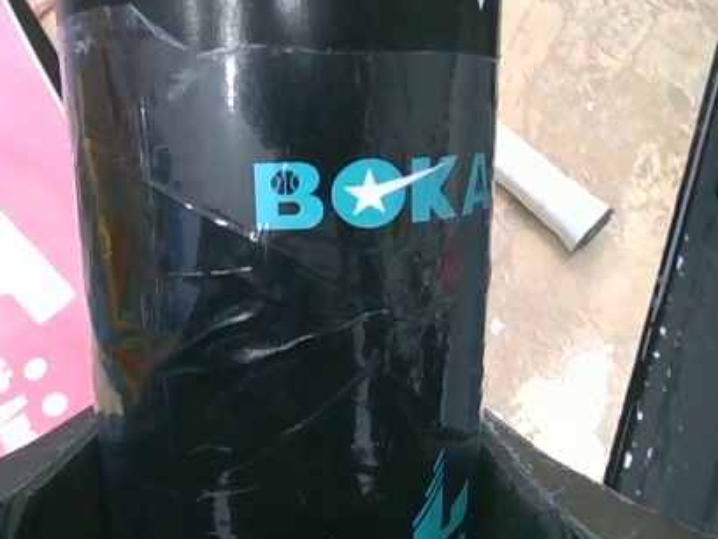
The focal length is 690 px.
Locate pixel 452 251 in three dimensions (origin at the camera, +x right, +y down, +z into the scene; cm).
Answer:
(1.2, -0.2, 8.9)

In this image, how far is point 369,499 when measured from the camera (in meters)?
0.09

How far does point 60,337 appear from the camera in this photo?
0.34 m

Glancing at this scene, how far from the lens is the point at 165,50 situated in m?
0.08

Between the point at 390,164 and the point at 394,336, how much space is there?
2.1 cm

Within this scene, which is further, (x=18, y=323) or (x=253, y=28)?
(x=18, y=323)

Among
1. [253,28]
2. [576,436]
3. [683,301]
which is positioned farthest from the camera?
[683,301]

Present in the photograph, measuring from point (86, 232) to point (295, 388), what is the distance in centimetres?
3.5

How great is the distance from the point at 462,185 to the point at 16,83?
394 mm

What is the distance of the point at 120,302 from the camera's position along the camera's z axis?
3.38 inches

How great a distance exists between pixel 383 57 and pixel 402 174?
0.044 ft

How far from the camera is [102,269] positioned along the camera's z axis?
0.287 ft

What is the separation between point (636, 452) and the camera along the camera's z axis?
1.072 feet

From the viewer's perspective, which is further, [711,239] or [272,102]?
[711,239]

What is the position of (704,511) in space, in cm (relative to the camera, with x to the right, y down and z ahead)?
(15.8, 11.1, 31.2)

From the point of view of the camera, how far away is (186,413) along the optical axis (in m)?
0.09

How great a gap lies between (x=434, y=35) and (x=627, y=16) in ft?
1.41

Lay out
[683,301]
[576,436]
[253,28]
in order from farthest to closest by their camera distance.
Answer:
[683,301] > [576,436] > [253,28]

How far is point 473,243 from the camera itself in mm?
93

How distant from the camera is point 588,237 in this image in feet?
1.23

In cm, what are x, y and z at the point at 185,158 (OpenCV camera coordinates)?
(-2.0, -1.3, 7.8)

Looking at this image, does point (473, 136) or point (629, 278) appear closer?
point (473, 136)
